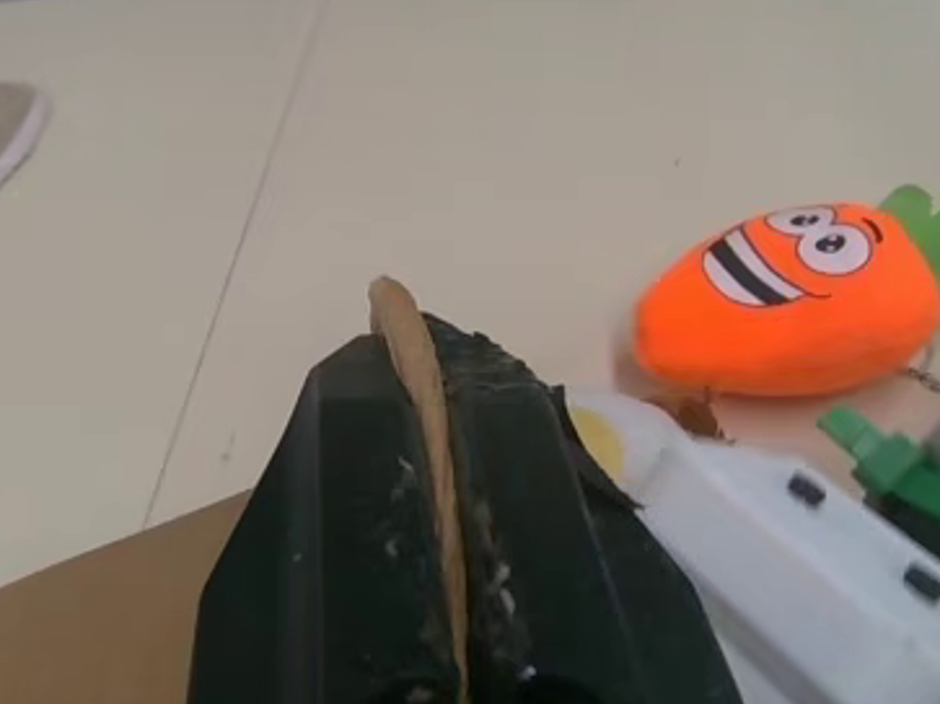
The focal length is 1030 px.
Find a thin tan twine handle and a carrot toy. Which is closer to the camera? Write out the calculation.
Thin tan twine handle: pixel (394, 319), depth ≈ 9.0 cm
Carrot toy: pixel (809, 301), depth ≈ 29.9 cm
Depths: 9.0 < 29.9
Answer: thin tan twine handle
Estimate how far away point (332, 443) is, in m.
0.072
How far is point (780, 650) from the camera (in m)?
0.133
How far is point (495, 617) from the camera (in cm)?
6.0
